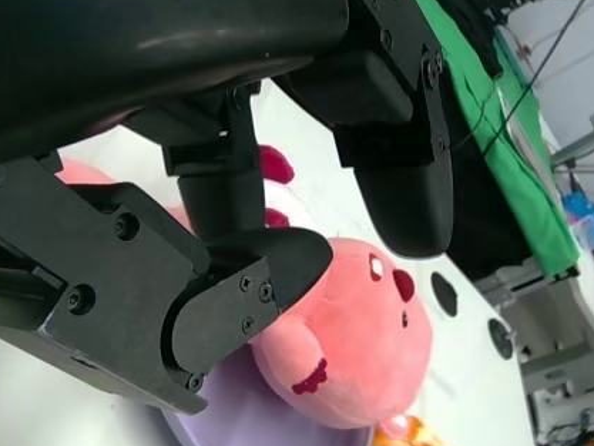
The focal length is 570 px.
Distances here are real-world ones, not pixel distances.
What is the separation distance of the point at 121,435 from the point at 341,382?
0.360 ft

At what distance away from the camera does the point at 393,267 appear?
35.3 centimetres

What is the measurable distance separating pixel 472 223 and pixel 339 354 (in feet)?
2.45

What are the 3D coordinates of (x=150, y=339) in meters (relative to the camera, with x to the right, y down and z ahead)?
(-0.023, 0.018, 0.093)

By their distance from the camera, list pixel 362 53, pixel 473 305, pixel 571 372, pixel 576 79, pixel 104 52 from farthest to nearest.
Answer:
1. pixel 576 79
2. pixel 571 372
3. pixel 473 305
4. pixel 362 53
5. pixel 104 52

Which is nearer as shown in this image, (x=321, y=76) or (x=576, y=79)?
(x=321, y=76)

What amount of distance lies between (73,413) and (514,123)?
1002 millimetres

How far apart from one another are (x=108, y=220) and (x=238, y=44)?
0.03 m

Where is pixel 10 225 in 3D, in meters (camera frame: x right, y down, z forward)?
(-0.036, 0.000, 0.076)

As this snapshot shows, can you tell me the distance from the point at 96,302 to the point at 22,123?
3.1 cm

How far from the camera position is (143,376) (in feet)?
0.31

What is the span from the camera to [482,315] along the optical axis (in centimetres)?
75.6

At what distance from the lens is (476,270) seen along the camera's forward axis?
104.9cm

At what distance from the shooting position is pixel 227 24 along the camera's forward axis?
7.6 cm

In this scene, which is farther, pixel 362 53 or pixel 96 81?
pixel 362 53

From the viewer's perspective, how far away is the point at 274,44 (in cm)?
8.3

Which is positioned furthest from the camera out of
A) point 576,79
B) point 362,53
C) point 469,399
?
point 576,79

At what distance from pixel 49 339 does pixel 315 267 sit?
63 millimetres

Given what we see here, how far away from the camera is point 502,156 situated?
0.92 meters

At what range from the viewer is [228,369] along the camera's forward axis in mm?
353

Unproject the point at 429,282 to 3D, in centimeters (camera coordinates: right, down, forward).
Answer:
(15.7, 7.1, 66.3)

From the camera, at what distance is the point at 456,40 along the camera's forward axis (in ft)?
3.18

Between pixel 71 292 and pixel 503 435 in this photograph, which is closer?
pixel 71 292
